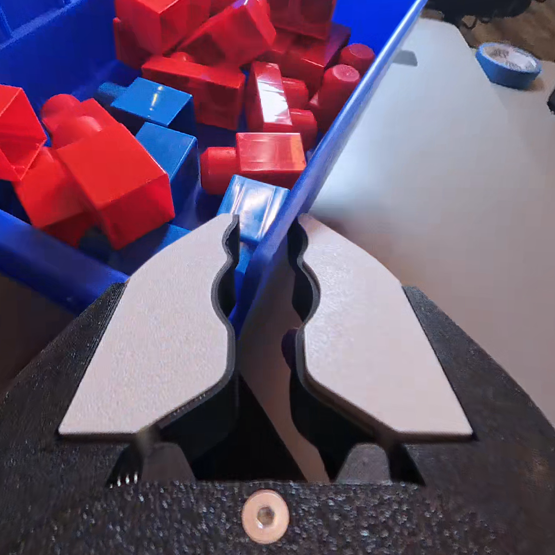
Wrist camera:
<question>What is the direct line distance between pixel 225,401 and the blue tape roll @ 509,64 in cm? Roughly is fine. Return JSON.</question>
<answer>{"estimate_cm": 75}</answer>
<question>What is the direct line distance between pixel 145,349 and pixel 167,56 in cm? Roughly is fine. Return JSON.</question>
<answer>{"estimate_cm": 23}</answer>
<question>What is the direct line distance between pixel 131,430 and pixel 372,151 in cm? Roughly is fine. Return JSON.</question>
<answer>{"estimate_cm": 36}</answer>
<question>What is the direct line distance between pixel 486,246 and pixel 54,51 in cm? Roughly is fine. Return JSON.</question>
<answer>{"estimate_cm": 34}</answer>
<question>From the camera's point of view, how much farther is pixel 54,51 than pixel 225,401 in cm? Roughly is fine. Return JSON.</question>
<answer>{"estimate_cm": 16}</answer>
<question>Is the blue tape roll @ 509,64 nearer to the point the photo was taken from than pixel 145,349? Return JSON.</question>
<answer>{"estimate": false}</answer>
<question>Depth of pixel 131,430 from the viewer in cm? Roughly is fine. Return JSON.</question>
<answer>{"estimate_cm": 7}</answer>
